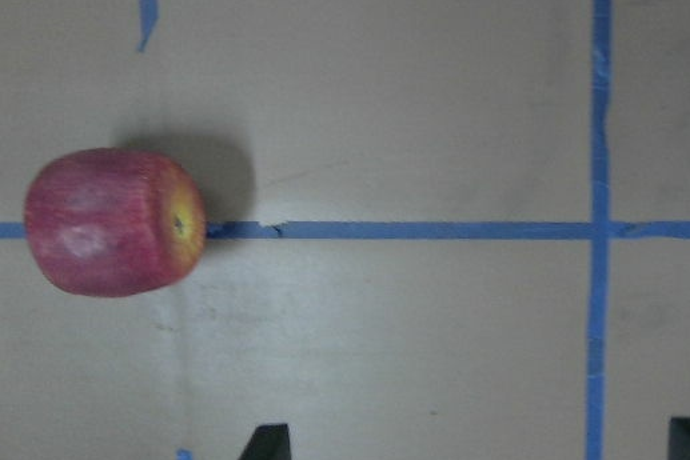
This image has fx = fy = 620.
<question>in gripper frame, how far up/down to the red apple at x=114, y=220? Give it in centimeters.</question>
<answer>It's 3.9 cm up.</answer>
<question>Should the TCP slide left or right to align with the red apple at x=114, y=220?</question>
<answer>I'm going with left.</answer>
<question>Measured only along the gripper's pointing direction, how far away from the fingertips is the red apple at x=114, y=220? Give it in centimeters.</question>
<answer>Still 13.0 cm.</answer>
